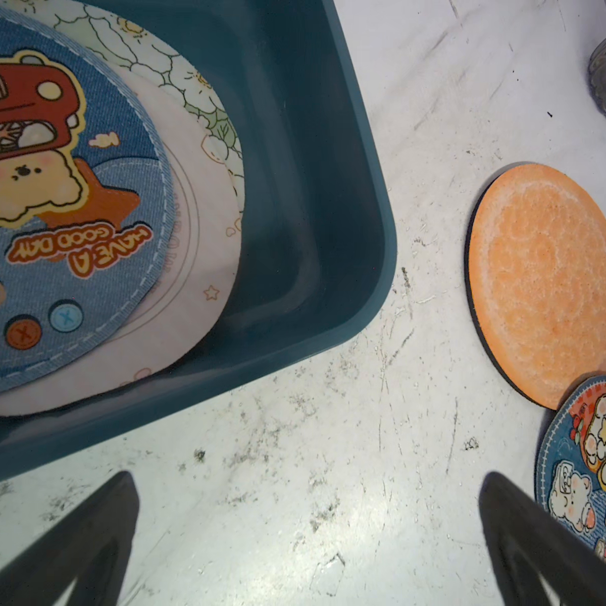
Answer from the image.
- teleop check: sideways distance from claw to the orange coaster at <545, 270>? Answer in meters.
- Looks like 0.211 m right.
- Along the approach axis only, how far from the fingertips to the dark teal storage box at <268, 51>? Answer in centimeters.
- 20.8 cm along the approach axis.
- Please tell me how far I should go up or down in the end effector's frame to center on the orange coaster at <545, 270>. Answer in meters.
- It's 0.031 m down.
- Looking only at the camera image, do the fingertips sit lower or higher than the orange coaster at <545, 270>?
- In the camera image, the fingertips appear lower than the orange coaster at <545, 270>.
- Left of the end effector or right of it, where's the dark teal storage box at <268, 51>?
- Pretty sure it's left.
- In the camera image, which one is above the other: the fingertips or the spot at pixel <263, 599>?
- In the camera image, the fingertips are above the spot at pixel <263, 599>.
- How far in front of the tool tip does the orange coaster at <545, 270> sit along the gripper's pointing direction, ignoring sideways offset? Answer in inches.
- The orange coaster at <545, 270>: 8.9 in.
